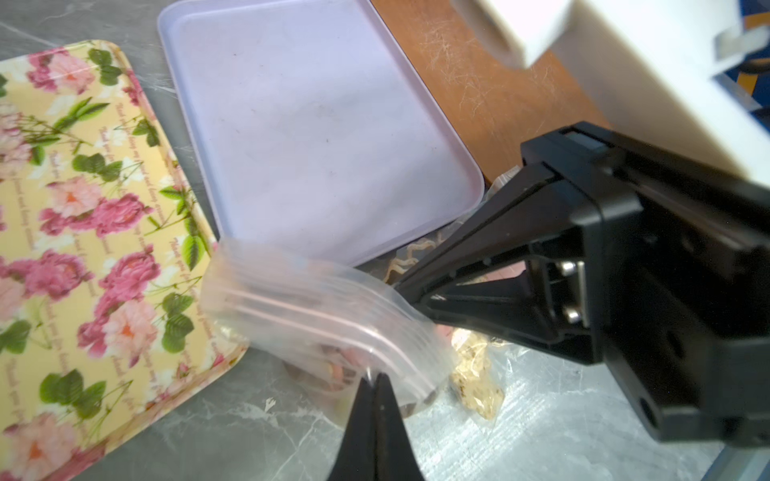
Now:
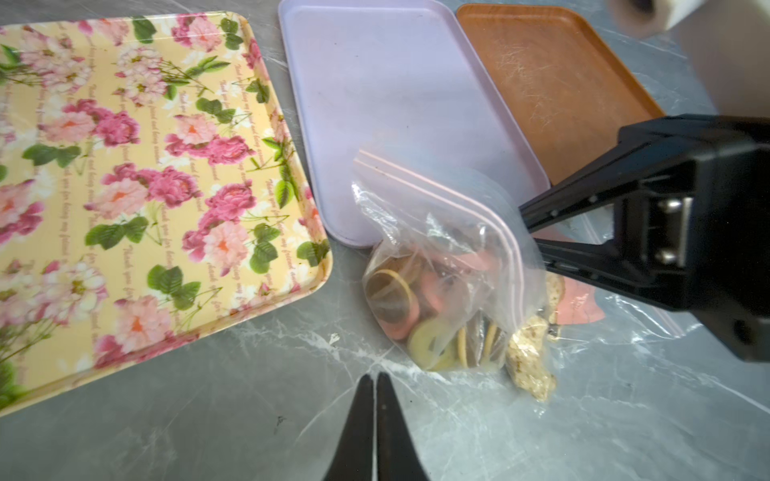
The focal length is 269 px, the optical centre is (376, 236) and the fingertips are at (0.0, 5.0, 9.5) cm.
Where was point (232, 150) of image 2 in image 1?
[124, 213]
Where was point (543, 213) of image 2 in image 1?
[440, 276]
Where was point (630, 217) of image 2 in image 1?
[532, 266]
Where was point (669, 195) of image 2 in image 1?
[561, 259]
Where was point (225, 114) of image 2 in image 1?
[110, 169]
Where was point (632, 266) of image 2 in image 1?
[542, 318]
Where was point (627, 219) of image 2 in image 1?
[531, 266]
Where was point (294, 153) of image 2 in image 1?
[195, 204]
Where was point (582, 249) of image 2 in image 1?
[494, 293]
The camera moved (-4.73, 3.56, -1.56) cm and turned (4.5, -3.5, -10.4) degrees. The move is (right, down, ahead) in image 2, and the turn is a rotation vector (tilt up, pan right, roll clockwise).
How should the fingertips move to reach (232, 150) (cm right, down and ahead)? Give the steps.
Same point in image 1: (124, 213)
Lens distortion: small
Without the rotation = (124, 213) rotated by (-4.5, 3.5, 10.4) degrees = (161, 194)
Parallax in x = 161 - 232 = -71 px
Pixels from centre = 161 - 376 = -215 px
Depth = (focal length * move right - pixels from centre * move ahead) / parallax = (269 * (-4.73) - (-215) * (-1.56)) / (-71) = (-1272.37 - 335.4) / (-71) = -1607.77 / (-71) = 22.6 cm
Right of the camera ≈ -12.1 cm
Down from the camera ≈ -6.7 cm
From the fingertips = (right, down, depth) - fingertips = (-12.1, -6.7, 22.6) - (0.0, 5.0, 9.5) = (-12.1, -11.7, 13.1) cm
Is that point where the fingertips would close? no
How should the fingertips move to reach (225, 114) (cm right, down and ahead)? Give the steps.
Same point in image 1: (110, 169)
Lens distortion: small
Without the rotation = (110, 169) rotated by (-4.5, 3.5, 10.4) degrees = (159, 152)
Parallax in x = 159 - 225 = -66 px
Pixels from centre = 159 - 376 = -217 px
Depth = (focal length * move right - pixels from centre * move ahead) / parallax = (269 * (-4.73) - (-217) * (-1.56)) / (-66) = (-1272.37 - 338.52) / (-66) = -1610.89 / (-66) = 24.4 cm
Right of the camera ≈ -13.7 cm
Down from the camera ≈ -10.4 cm
From the fingertips = (right, down, depth) - fingertips = (-13.7, -10.4, 24.4) - (0.0, 5.0, 9.5) = (-13.7, -15.4, 14.9) cm
Is that point where the fingertips would close? no
